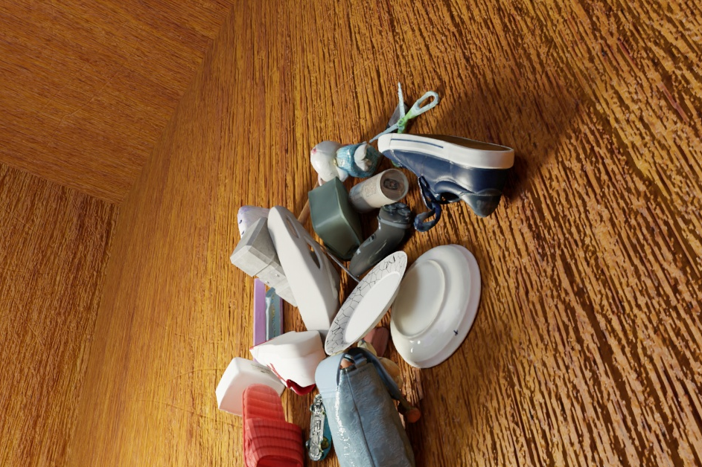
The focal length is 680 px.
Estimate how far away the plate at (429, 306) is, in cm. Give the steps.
Edge pixels: (460, 245), (410, 365)
Physical span ≈ 18.2 cm
Span in the image = √((460 - 410)² + (365 - 245)²) = 130 px
Depth = focal length · physical span / span in the image = 680 · 18.2 / 130 = 95.2 cm
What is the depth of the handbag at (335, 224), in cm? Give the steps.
Edge pixels: (313, 188), (349, 260)
Physical span ≈ 14.3 cm
Span in the image = √((349 - 313)² + (260 - 188)²) = 80 px
Depth = focal length · physical span / span in the image = 680 · 14.3 / 80 = 121.5 cm
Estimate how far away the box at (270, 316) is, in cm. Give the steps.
Edge pixels: (258, 278), (257, 345)
Physical span ≈ 13.8 cm
Span in the image = √((258 - 257)² + (345 - 278)²) = 67 px
Depth = focal length · physical span / span in the image = 680 · 13.8 / 67 = 140.1 cm
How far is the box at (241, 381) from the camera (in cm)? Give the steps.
Edge pixels: (225, 369), (280, 396)
Physical span ≈ 11.7 cm
Span in the image = √((280 - 225)² + (396 - 369)²) = 61 px
Depth = focal length · physical span / span in the image = 680 · 11.7 / 61 = 130.4 cm
